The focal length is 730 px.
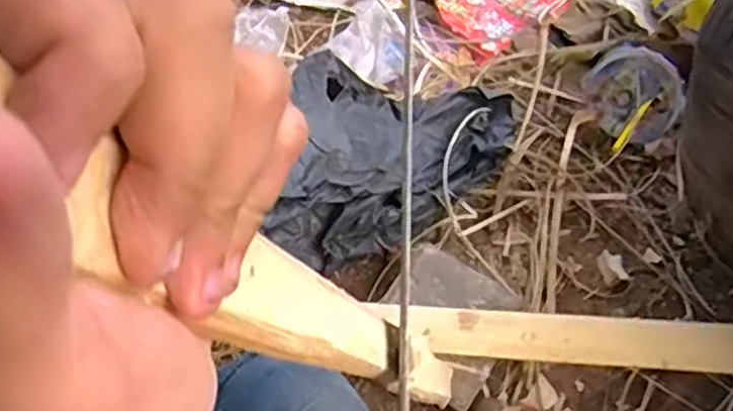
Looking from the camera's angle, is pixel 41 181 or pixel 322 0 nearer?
pixel 41 181

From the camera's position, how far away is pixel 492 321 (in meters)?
0.53

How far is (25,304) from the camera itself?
0.08 m

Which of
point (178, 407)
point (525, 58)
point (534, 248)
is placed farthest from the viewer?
point (525, 58)

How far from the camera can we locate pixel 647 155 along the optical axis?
731 mm

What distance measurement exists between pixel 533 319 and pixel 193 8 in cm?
45.1

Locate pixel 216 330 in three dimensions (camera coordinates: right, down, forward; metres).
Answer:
(-0.033, 0.028, 0.163)

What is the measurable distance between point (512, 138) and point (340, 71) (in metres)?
0.18

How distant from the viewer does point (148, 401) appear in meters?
0.11

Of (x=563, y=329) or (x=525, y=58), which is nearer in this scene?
(x=563, y=329)

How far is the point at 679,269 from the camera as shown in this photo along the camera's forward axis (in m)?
0.66

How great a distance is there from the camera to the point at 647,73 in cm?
71.6

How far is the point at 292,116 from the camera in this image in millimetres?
147

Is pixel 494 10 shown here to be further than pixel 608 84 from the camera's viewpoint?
Yes

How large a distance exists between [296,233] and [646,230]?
325 millimetres

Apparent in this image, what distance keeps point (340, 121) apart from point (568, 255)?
24.3 centimetres

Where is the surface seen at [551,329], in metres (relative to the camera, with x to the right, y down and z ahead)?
(0.132, 0.088, 0.519)

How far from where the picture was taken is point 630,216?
27.19 inches

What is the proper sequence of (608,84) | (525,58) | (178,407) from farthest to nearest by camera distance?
(525,58), (608,84), (178,407)

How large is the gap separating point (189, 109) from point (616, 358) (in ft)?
1.47

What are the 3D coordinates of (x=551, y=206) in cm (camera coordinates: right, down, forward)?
(17.2, 0.1, 67.8)

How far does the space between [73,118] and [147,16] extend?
0.02 m

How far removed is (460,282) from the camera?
0.57 m
